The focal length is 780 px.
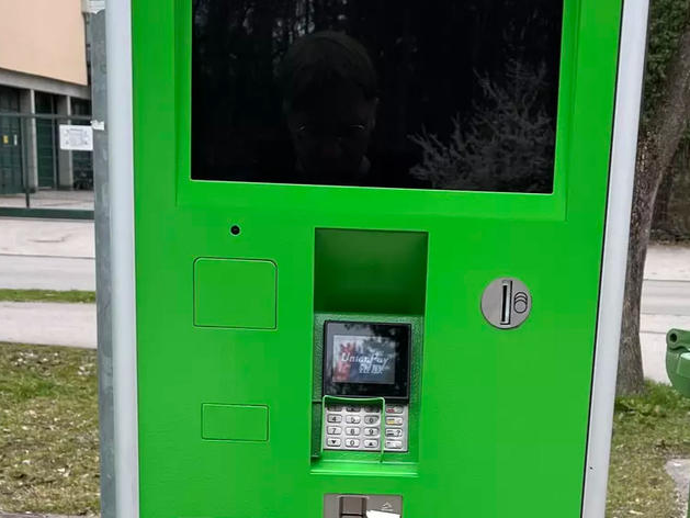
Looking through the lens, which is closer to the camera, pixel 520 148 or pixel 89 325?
pixel 520 148

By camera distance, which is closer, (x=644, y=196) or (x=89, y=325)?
(x=644, y=196)

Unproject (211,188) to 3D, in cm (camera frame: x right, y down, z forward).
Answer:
(-27, -14, 156)

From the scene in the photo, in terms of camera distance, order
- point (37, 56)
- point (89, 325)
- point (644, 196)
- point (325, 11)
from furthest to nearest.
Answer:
1. point (37, 56)
2. point (89, 325)
3. point (644, 196)
4. point (325, 11)

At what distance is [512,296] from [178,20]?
86cm

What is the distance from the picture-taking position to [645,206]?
15.6ft

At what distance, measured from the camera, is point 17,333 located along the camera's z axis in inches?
254

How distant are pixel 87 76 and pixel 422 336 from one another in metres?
18.8

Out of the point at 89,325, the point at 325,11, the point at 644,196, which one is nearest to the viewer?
the point at 325,11

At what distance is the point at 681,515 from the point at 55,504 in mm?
2819

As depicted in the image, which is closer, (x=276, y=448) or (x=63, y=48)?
(x=276, y=448)

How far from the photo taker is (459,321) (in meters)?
1.55

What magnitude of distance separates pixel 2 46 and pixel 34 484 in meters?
13.0

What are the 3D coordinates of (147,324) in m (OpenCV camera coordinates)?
(-0.40, 0.13, 1.57)

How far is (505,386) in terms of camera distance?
5.16ft

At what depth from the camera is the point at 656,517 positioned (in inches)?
138

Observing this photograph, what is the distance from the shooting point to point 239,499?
1621mm

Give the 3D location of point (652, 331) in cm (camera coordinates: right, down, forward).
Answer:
(297, 70, 751)

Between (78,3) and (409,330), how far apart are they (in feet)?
59.2

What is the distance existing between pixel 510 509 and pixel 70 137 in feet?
44.8

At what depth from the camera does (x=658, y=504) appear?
11.9ft

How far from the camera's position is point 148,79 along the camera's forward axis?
1.52 m

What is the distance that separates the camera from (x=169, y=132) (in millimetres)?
1530
